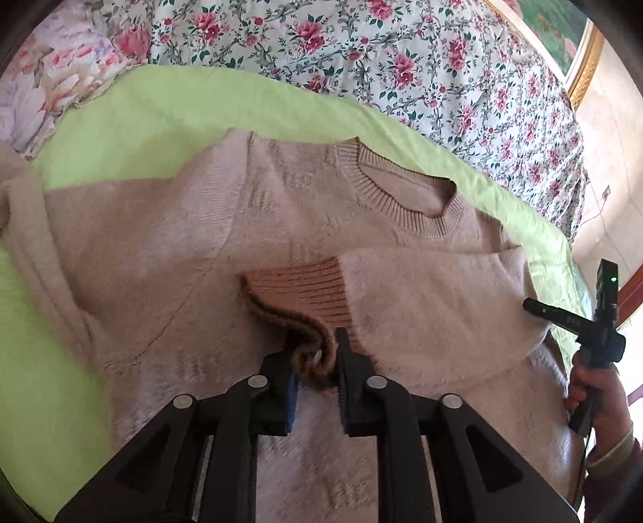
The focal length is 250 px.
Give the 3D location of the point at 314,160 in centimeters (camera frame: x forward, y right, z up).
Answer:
(20.9, -0.2, 9.9)

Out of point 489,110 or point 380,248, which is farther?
point 489,110

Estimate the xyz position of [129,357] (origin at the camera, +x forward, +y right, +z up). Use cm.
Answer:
(9.4, -9.6, -4.5)

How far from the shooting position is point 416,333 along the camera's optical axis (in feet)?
0.552

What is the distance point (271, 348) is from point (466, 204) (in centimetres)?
31.1

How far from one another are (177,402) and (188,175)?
13.7 centimetres

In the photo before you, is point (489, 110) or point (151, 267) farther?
point (489, 110)

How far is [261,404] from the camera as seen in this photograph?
70 mm

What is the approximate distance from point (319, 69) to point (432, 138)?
0.215m

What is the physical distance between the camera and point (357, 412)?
0.224 feet

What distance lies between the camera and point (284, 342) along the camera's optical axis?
122 millimetres

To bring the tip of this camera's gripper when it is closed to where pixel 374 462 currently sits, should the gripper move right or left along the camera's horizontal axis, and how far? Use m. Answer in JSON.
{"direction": "right", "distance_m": 0.031}

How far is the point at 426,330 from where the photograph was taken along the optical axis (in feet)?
0.566

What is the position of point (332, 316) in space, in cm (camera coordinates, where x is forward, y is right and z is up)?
(14.5, 0.9, -2.8)

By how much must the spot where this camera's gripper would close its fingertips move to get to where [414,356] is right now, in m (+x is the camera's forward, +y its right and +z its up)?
(0.027, 0.069, -0.027)

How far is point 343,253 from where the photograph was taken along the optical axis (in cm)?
17.5

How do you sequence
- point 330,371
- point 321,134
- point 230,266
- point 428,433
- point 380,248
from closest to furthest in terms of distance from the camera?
point 428,433, point 330,371, point 230,266, point 380,248, point 321,134

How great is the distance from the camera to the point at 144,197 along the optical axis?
13.8 cm

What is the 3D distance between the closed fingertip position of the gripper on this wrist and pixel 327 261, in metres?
0.053

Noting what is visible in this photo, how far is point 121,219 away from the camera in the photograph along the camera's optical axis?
12.6cm

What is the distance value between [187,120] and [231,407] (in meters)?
0.249

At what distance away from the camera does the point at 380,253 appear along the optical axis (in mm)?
191

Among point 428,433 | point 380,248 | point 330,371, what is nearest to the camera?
point 428,433

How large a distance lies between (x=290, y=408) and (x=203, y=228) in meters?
0.115

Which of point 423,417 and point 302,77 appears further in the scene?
point 302,77

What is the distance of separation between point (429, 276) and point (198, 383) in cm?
19.2

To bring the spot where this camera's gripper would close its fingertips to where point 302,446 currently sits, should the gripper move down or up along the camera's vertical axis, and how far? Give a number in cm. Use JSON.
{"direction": "down", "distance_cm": 5.1}
